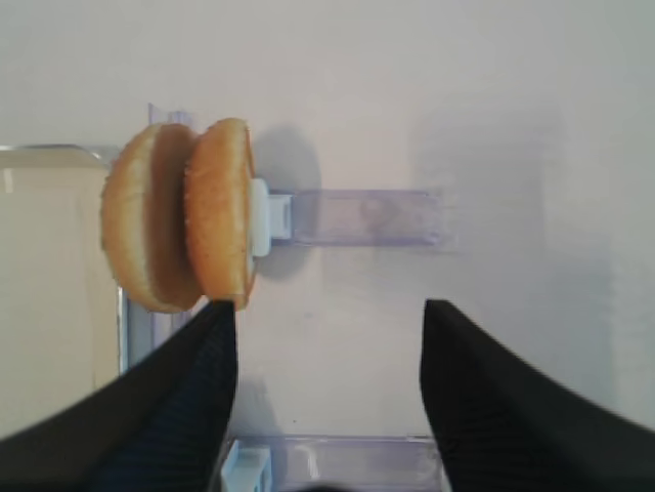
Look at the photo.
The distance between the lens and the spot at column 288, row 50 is 29.5 cm.
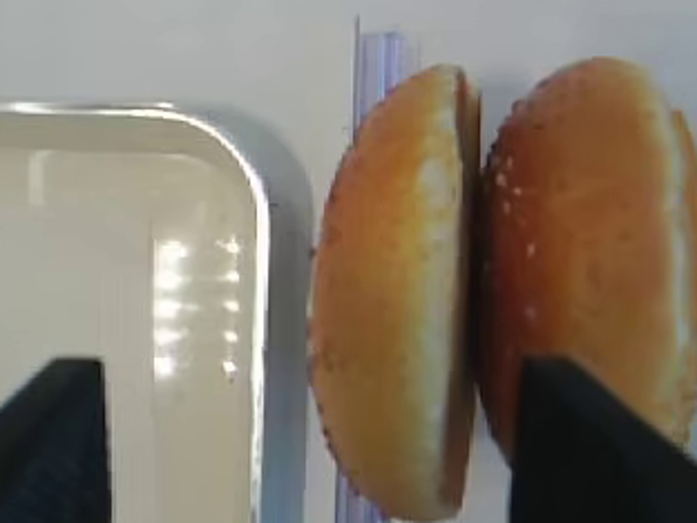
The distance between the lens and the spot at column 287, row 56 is 28.9 cm.
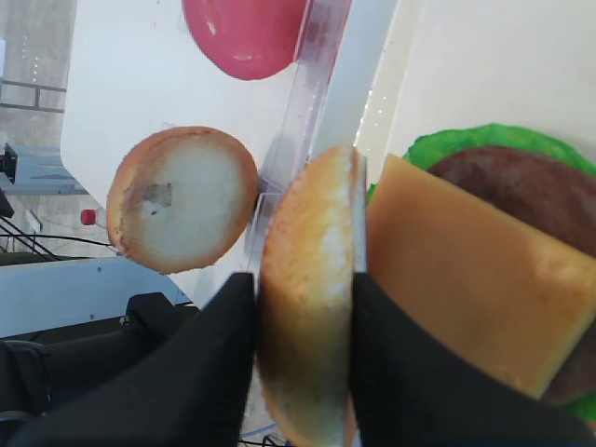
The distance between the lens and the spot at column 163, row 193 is 26.1 cm.
